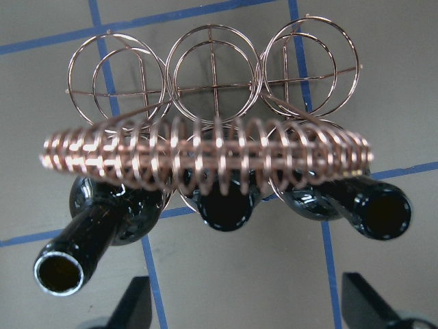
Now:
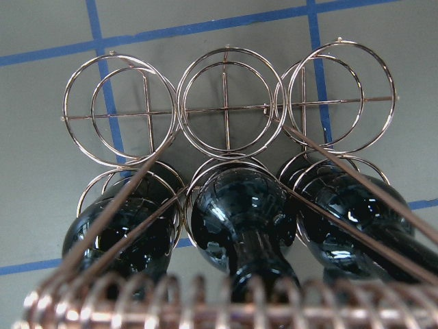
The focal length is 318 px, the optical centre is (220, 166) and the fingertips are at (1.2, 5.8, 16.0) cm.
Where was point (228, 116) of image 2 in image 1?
[217, 93]
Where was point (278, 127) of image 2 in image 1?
[255, 95]
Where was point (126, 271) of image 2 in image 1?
[125, 211]
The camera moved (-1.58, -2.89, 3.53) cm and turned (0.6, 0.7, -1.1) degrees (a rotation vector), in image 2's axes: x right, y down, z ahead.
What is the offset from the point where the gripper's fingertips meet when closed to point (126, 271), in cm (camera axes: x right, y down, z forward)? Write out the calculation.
Same point in image 1: (125, 211)
Lens distortion: small
Corrected for the turn = (125, 211) rotated by (-0.6, -0.7, 1.1) degrees = (120, 213)
Parallax in y = 213 − 271 = -58 px
Pixels from centre = 213 − 166 = 47 px
Depth = (focal length × move down − pixels from centre × move ahead) / parallax = (318 × (-2.89) − 47 × 3.53) / (-58) = (-919.02 − 165.91) / (-58) = -1084.93 / (-58) = 18.7 cm
Right of the camera = (x − centre x) × depth / focal length = (126 − 220) × 18.7 / 318 = -5.5 cm
Down from the camera = (y − centre y) × depth / focal length = (271 − 166) × 18.7 / 318 = 6.2 cm
From the fingertips = (right, down, depth) − fingertips = (-5.5, 6.2, 18.7) − (1.2, 5.8, 16.0) = (-6.7, 0.4, 2.7) cm
Between the fingers? no
